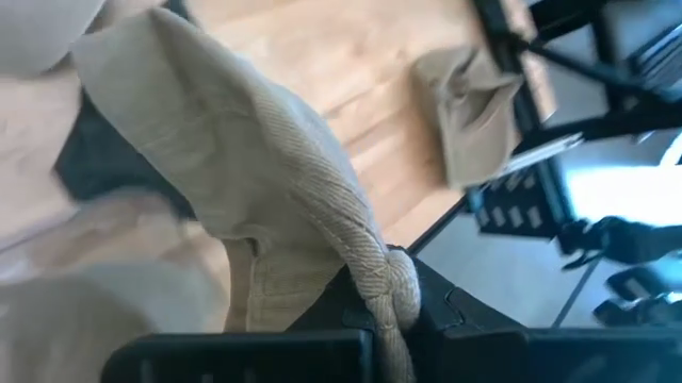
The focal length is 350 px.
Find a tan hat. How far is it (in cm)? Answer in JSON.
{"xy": [465, 92], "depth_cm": 55.1}
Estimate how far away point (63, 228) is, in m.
0.306
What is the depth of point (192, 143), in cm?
14.3
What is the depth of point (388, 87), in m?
0.517
